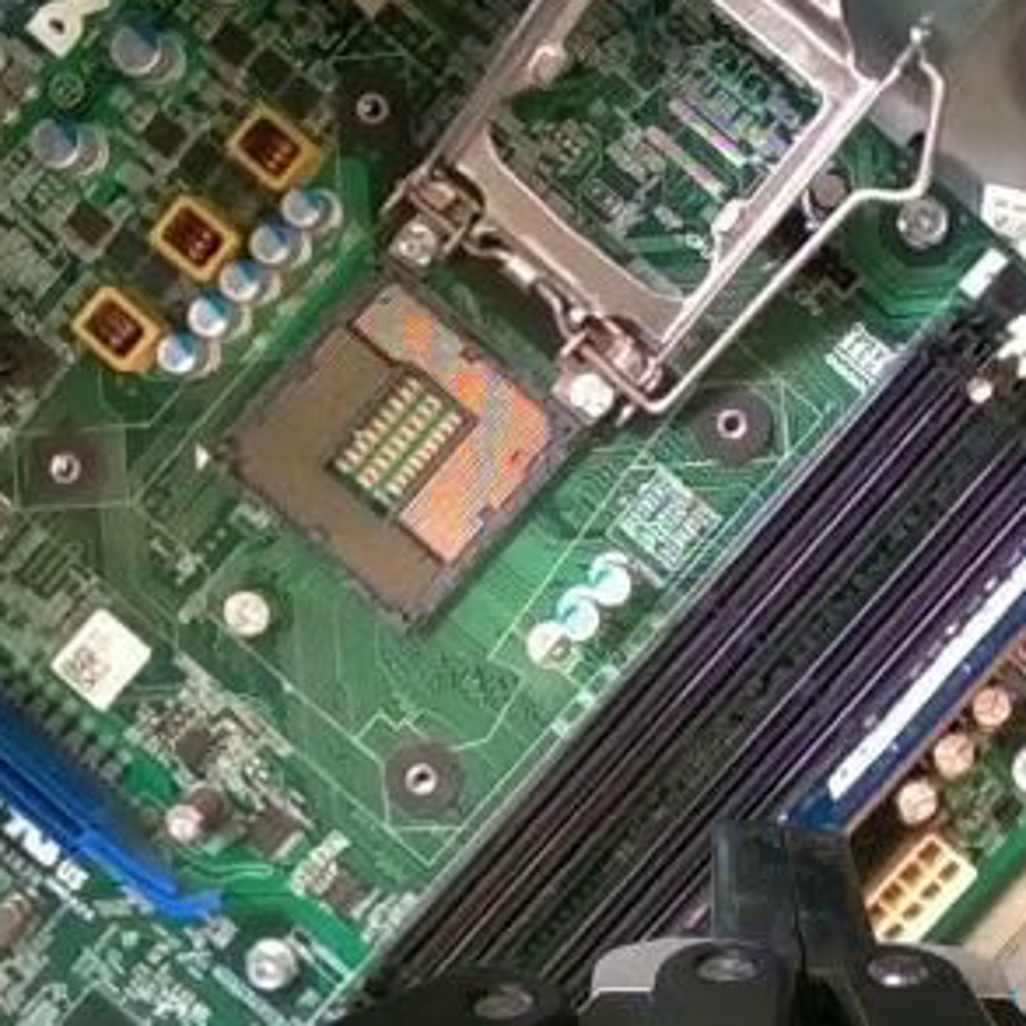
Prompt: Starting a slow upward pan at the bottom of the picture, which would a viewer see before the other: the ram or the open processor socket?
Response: the ram

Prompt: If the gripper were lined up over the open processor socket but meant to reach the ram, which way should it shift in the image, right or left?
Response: right

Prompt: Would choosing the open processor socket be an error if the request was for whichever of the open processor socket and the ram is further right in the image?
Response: yes

